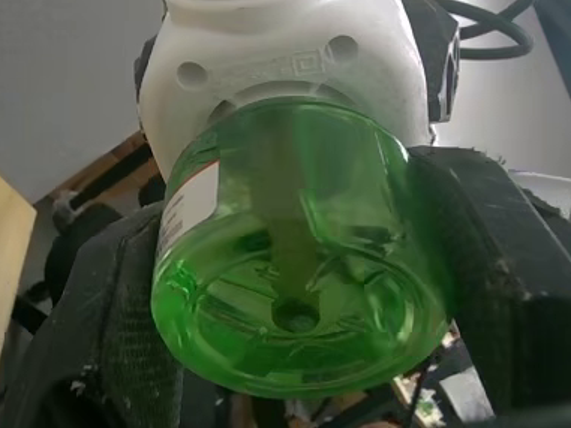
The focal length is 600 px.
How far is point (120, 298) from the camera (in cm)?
7.6
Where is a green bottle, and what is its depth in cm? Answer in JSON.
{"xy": [301, 280], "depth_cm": 7.9}
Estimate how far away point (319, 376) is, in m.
0.09
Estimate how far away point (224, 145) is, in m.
0.09
